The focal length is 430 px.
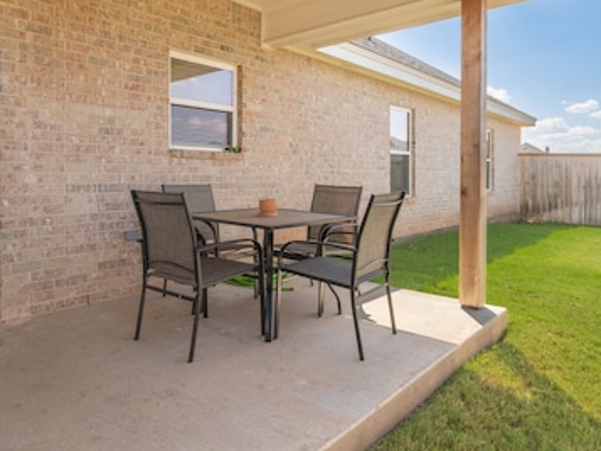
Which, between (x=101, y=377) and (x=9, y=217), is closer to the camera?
(x=101, y=377)

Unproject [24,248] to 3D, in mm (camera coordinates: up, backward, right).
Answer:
(-164, -3265, -2117)

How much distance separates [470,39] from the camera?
11.5 feet

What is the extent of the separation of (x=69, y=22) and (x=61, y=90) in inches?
22.1

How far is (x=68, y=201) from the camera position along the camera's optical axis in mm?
3460

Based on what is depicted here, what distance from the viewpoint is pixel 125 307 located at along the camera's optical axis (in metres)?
3.66

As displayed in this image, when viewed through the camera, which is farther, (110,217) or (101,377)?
(110,217)

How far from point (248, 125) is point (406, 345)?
317 cm

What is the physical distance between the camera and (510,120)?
11744mm

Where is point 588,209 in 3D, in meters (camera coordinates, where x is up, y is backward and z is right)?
(0.46, -11.28, 7.26)

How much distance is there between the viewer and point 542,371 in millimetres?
2975

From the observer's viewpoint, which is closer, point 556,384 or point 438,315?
point 556,384

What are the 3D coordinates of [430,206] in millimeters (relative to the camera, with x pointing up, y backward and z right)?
(433, -8992, 2634)

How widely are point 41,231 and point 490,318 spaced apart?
3.55 meters

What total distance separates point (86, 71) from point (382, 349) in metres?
3.15

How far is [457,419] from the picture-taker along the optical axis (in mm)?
2359

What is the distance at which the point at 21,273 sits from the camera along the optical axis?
3.27 meters

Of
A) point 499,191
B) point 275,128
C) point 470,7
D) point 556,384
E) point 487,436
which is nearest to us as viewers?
point 487,436

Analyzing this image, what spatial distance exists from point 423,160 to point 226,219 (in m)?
6.26

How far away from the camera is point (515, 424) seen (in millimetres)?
2350

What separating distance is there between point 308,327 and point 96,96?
101 inches

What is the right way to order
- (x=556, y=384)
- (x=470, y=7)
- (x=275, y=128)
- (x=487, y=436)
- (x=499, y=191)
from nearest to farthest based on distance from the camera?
(x=487, y=436)
(x=556, y=384)
(x=470, y=7)
(x=275, y=128)
(x=499, y=191)

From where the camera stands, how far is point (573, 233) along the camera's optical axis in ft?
31.9
